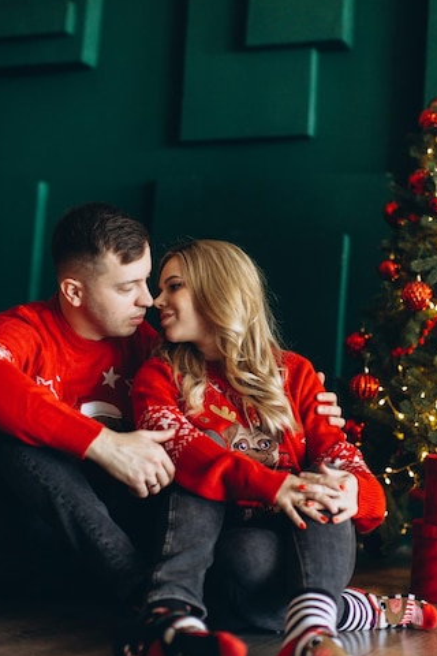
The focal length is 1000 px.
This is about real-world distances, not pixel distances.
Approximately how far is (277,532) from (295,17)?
2385 millimetres

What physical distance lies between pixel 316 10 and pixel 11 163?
4.85 ft

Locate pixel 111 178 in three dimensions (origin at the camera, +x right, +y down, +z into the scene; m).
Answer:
(-0.44, -0.62, 4.10)

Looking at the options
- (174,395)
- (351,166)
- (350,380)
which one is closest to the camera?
(174,395)

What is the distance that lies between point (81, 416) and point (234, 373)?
362 millimetres

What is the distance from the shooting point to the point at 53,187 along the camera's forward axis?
4.20 metres

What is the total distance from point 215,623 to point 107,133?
2609mm

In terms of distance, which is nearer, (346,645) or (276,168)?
(346,645)

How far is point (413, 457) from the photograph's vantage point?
2955 mm

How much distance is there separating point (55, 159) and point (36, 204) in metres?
0.21

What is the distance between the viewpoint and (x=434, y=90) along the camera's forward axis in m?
3.50

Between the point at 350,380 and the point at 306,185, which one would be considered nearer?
the point at 350,380

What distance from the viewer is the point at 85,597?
228 cm

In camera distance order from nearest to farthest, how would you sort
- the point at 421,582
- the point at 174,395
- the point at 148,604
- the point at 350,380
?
the point at 148,604 → the point at 174,395 → the point at 421,582 → the point at 350,380

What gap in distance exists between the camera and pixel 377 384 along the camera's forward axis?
2.94 meters

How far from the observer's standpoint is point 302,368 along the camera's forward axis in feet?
7.31

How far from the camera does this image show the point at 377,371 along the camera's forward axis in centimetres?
302

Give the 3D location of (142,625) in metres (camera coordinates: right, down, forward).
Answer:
(-0.13, 0.50, 1.68)

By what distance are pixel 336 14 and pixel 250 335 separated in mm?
1932

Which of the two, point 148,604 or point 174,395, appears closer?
point 148,604

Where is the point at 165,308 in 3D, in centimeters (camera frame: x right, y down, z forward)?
(-12, -4, 219)

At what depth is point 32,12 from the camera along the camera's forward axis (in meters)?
4.13

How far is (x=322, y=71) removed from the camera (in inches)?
148
